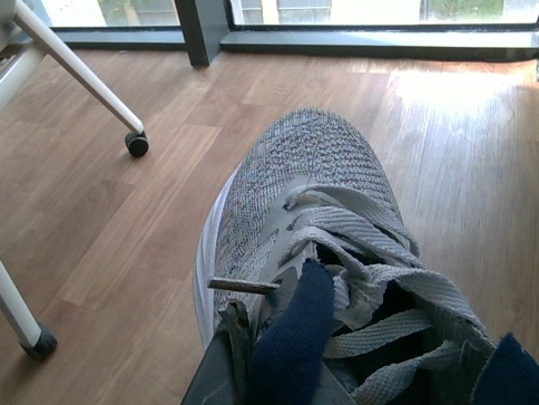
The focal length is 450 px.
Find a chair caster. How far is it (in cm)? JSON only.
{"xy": [47, 341], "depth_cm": 71.6}
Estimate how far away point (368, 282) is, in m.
0.113
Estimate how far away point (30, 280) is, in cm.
86.2
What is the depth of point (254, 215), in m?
0.167
